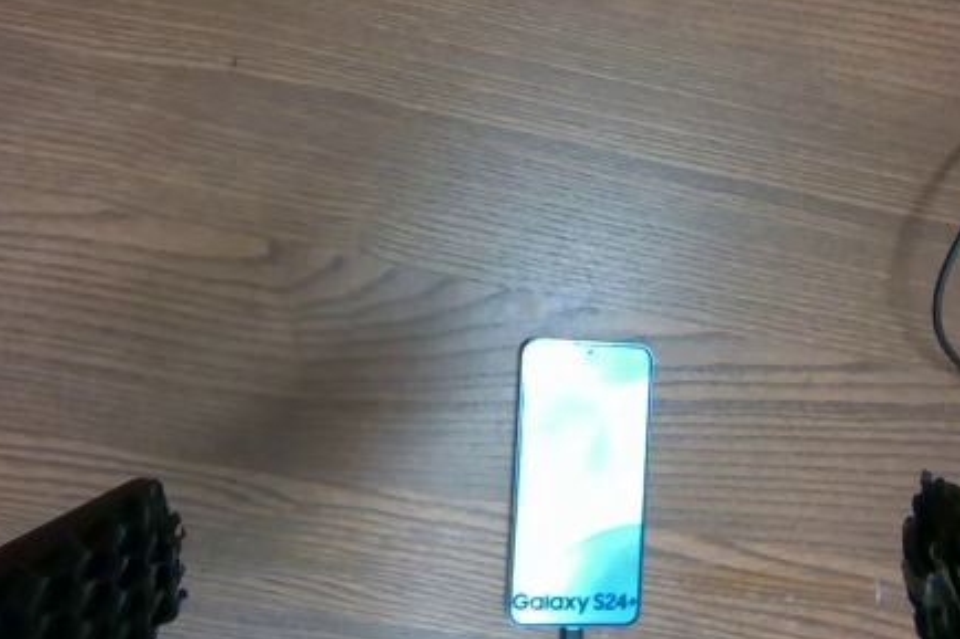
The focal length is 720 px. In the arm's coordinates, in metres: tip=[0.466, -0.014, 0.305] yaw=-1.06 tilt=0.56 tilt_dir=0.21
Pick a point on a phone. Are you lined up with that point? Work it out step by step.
Phone: pixel (587, 379)
Where the gripper would land: (416, 371)
Gap right in the picture ≈ 0.094 m
Gap up in the picture ≈ -0.004 m
Picture right, in the arm's axes = (cos(yaw), sin(yaw)) = (cos(-1.06), sin(-1.06)) = (0.489, -0.872)
Picture up, in the arm's axes = (-sin(yaw), cos(yaw)) = (0.872, 0.489)
Move = gap right × picture right + gap up × picture up = 0.094 × (0.489, -0.872) + (-0.004) × (0.872, 0.489) = (0.042, -0.084) m
Goal = tip + move = (0.466, -0.014) + (0.042, -0.084) = (0.508, -0.098) m
Distance to move = √(0.042² + (-0.084)²) = 0.094 m
Lined up (within 0.02 m)? 0.094 ≥ 0.02, so no
